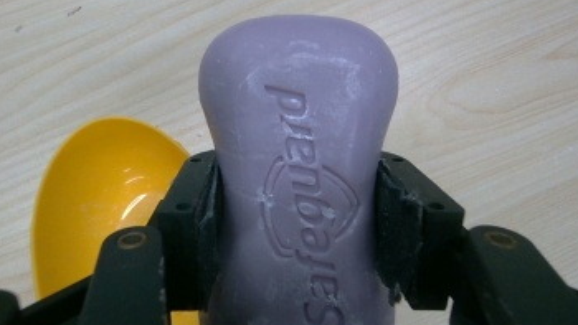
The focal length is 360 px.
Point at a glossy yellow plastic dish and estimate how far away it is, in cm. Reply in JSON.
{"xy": [114, 167], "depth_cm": 15.6}
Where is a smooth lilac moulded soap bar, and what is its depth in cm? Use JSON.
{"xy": [299, 73], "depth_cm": 8.0}
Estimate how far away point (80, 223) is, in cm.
15.3
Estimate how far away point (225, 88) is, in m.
0.083
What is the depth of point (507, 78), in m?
0.218
